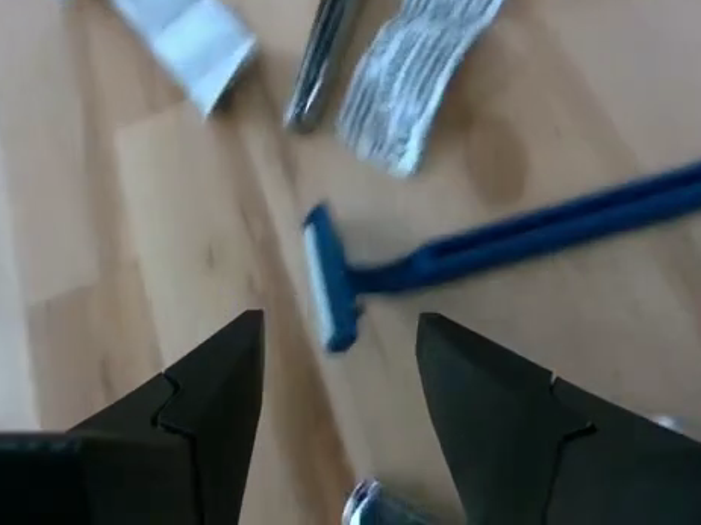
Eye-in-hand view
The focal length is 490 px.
[request] In the eye-in-hand camera, how far vertically is the white sachet seen at 182,24 from the gripper's approach line? Use centimetres.
[reply] up by 7.3 cm
[request] Does the blue razor seen at 523,239 lie left or right of the jaws?
[reply] right
[request] From the wrist camera, does the printed sachet seen at 426,56 show up left or right of the gripper?
[reply] right
[request] Before grasping the white sachet seen at 182,24, should you move the gripper right? Reply YES or NO.
[reply] NO
[request] What forward advance puts the fingertips level with the blue razor seen at 523,239? Use centimetres.
[reply] 1.7 cm
[request] What forward advance puts the fingertips level with the white sachet seen at 182,24? Use centimetres.
[reply] 9.2 cm
[request] What is the projected distance from the fingertips to the printed sachet seen at 426,56 along the approach direction? Use centimetres.
[reply] 5.3 cm
